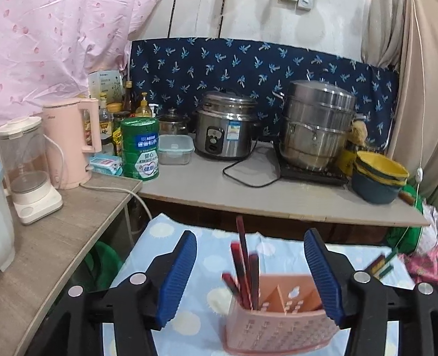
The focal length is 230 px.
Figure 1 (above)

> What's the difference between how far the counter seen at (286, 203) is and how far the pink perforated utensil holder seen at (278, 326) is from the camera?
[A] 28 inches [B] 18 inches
B
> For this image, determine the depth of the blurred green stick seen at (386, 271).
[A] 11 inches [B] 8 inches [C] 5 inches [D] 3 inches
B
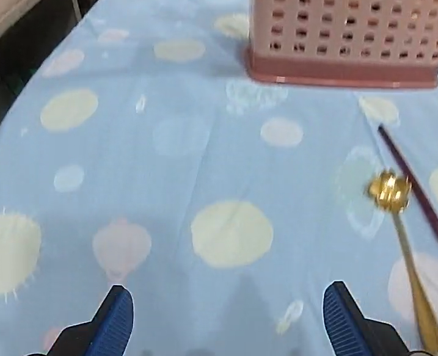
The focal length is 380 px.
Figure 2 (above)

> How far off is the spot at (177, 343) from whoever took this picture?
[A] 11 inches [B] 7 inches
B
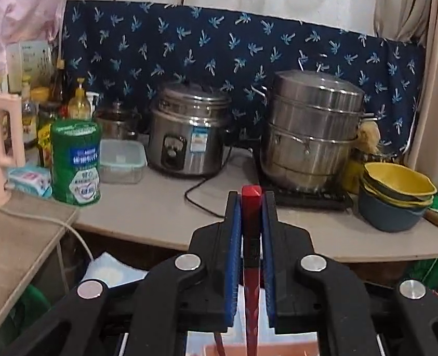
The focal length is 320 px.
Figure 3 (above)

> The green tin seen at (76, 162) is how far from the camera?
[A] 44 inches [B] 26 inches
B
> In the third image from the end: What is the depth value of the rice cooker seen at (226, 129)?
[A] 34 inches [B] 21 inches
A
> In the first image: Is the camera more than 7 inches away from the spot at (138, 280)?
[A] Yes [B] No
B
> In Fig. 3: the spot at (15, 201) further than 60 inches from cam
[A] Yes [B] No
B
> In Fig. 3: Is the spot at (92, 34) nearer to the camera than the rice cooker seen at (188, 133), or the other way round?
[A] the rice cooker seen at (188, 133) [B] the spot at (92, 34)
A
